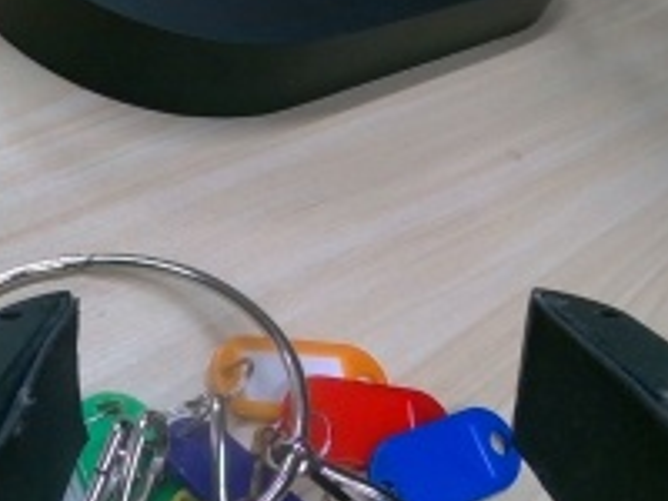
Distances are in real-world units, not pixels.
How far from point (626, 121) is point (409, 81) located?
0.350 ft

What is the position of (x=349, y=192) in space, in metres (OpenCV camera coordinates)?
(0.004, -0.018, 0.237)

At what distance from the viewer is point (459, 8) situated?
0.281 meters

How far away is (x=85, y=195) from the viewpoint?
0.193 m

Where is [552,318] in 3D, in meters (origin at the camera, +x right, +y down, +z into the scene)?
(0.027, 0.009, 0.095)

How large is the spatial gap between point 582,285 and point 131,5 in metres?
0.180

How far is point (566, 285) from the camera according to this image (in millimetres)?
250

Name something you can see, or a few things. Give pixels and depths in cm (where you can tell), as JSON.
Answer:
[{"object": "tray", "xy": [258, 51], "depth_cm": 21.7}, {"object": "ring", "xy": [98, 262]}, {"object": "tags", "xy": [442, 459], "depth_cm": 18.1}]

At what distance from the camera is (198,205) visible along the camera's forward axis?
208mm

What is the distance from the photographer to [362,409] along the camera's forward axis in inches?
7.08

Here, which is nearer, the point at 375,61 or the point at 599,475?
the point at 599,475

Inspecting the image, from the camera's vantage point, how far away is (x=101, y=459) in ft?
0.462

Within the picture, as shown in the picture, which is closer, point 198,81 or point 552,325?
point 552,325

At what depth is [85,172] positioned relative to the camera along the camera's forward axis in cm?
19.8

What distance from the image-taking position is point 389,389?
187 millimetres

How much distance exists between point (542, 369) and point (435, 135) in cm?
18.6

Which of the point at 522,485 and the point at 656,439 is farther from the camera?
the point at 522,485

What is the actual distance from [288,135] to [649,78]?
20.8 cm
